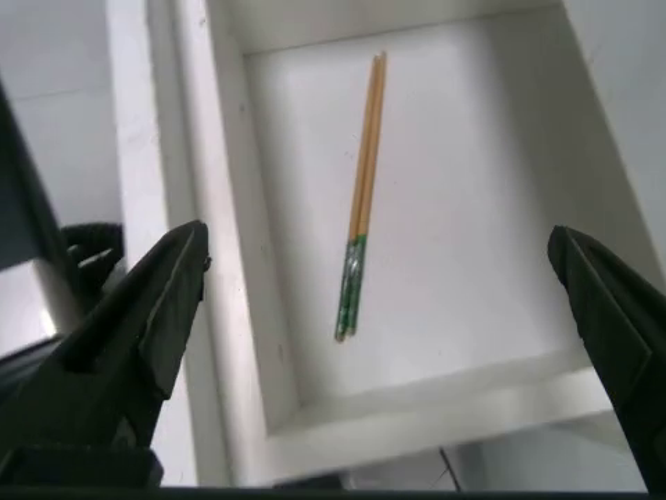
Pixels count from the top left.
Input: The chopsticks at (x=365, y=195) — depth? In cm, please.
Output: 35.3 cm
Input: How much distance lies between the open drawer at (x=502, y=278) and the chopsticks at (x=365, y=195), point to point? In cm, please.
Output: 12.1 cm
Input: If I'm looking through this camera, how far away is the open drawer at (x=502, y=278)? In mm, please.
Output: 331 mm
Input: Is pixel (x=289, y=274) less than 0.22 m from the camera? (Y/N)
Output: N
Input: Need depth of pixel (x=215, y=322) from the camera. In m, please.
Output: 0.201 m
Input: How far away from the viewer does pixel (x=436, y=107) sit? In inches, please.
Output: 14.4 in
